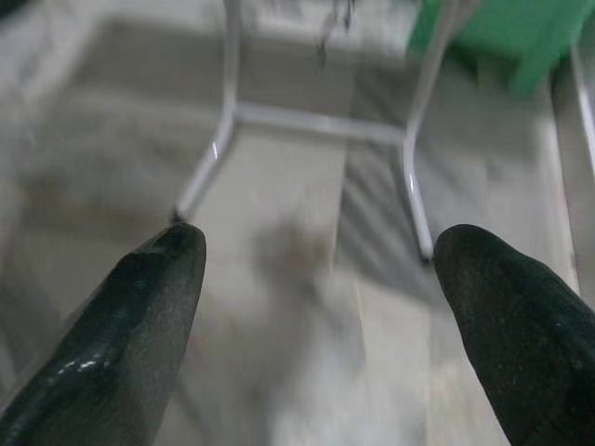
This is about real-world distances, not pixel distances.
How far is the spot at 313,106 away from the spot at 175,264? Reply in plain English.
The direct distance between the spot at 313,106 and the spot at 175,264 works out to 880 mm.

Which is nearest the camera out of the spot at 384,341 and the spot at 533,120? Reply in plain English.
The spot at 384,341 and the spot at 533,120 differ in depth, and the closer of them is the spot at 384,341.

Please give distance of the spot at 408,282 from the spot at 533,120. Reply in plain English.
A string stretched from the spot at 408,282 to the spot at 533,120 would measure 538 mm.

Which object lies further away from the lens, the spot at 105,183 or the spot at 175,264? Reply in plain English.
Comparing the spot at 175,264 and the spot at 105,183, the more distant object is the spot at 105,183.

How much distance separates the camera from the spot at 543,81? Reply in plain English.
Seen from the camera, the spot at 543,81 lies at a depth of 960 mm.

